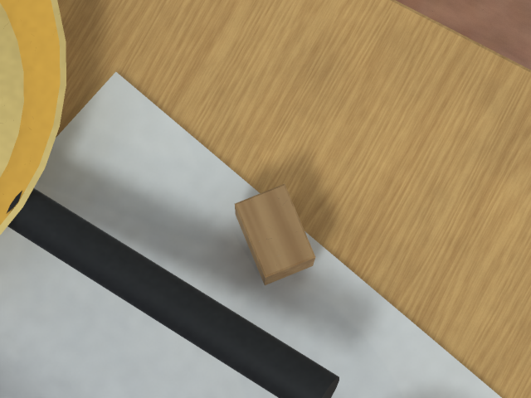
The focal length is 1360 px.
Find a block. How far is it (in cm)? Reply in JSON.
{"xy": [275, 234], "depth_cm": 64.2}
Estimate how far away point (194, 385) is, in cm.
66.3
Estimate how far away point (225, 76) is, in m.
0.693
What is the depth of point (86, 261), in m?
0.624
